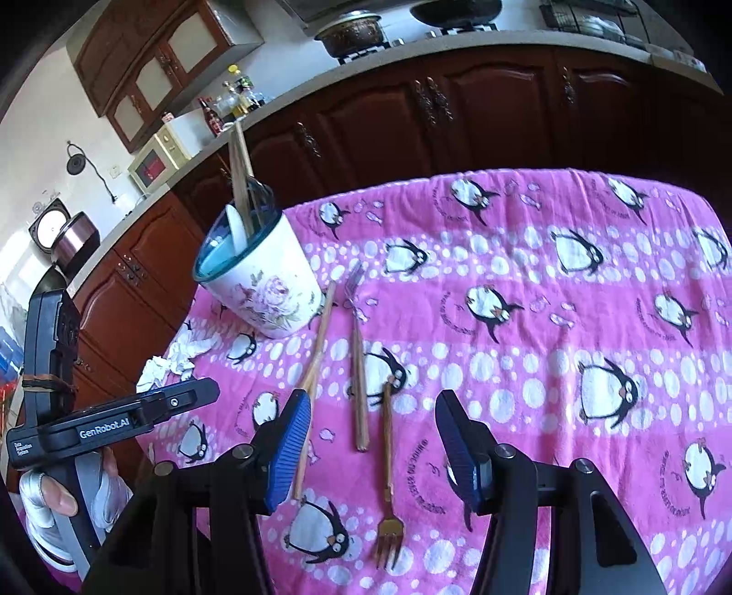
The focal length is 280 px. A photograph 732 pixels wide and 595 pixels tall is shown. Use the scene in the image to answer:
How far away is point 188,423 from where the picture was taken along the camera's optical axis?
10.97 inches

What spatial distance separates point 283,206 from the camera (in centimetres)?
102.9

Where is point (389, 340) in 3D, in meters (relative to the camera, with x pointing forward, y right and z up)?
(0.253, 0.018, -0.013)

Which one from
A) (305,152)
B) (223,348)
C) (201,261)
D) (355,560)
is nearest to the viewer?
(355,560)

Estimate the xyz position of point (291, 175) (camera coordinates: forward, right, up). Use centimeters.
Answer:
(90.6, -28.4, 55.2)

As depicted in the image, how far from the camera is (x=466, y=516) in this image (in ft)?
0.45

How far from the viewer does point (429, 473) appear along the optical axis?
166 millimetres

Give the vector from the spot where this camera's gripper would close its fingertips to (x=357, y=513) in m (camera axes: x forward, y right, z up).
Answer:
(0.035, -0.009, -0.093)

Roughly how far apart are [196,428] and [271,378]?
121mm

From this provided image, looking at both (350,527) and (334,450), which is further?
(334,450)

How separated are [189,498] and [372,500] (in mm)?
139

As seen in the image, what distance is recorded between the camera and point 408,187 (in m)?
0.32

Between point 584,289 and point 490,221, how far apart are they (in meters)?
0.12

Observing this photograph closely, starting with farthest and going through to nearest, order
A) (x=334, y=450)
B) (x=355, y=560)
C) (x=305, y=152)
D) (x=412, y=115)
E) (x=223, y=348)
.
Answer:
(x=305, y=152), (x=412, y=115), (x=223, y=348), (x=334, y=450), (x=355, y=560)

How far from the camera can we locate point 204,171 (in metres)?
0.92

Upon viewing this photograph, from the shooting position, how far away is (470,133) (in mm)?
659

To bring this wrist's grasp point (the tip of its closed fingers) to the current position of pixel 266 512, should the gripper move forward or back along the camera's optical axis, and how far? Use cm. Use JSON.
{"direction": "back", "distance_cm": 6.7}

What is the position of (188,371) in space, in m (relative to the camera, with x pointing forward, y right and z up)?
(0.345, -0.261, -0.067)

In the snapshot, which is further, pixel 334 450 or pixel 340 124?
pixel 340 124

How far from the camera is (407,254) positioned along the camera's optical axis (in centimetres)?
31.4

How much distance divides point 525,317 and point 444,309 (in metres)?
0.07

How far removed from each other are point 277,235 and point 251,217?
79 millimetres

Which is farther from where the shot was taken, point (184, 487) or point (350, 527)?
point (350, 527)

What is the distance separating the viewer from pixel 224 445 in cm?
24.2

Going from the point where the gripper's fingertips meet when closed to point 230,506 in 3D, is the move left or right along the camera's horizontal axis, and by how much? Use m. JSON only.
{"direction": "left", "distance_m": 0.036}

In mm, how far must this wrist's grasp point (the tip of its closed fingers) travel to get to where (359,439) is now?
85

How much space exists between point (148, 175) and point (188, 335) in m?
1.50
